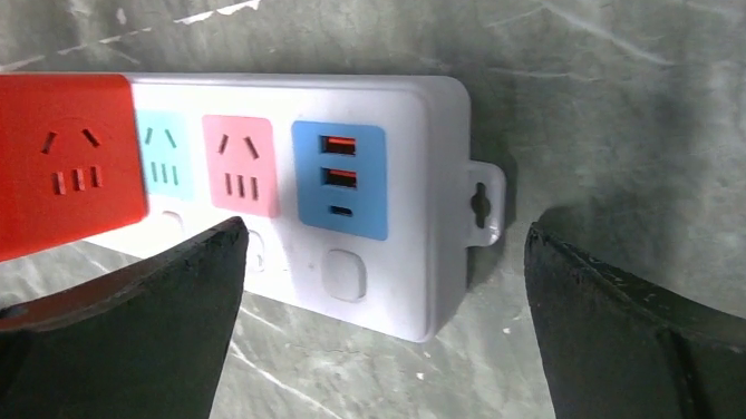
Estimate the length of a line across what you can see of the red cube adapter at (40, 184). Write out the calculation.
Physical size ≈ 5.9 cm
Edge pixels: (38, 73), (42, 249)
Size in pixels = sqrt((42 - 38)^2 + (249 - 73)^2) = 176 px
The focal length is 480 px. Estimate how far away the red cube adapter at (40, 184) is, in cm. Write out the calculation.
Depth = focal length * physical size / size in pixels = 480 * 5.9 / 176 = 16.1 cm
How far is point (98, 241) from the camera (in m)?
0.23
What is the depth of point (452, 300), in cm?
15.2
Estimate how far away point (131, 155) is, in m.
0.18
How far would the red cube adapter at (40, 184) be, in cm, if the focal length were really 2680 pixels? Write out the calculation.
Depth = focal length * physical size / size in pixels = 2680 * 5.9 / 176 = 89.8 cm
